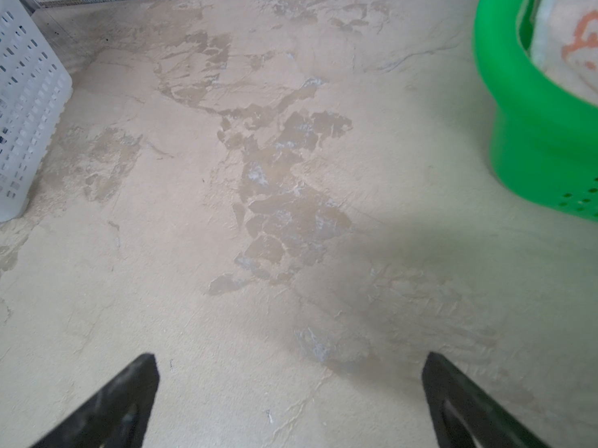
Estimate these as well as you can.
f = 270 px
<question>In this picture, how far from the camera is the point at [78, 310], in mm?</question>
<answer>~227 mm</answer>
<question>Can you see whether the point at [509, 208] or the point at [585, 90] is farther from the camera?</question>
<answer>the point at [509, 208]</answer>
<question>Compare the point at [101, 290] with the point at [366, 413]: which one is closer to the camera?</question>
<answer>the point at [366, 413]</answer>
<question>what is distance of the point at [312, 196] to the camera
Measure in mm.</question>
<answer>~214 mm</answer>
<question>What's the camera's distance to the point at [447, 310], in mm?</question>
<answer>~167 mm</answer>
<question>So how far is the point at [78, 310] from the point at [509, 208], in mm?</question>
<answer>~335 mm</answer>
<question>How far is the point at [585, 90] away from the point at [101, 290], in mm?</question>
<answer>~342 mm</answer>
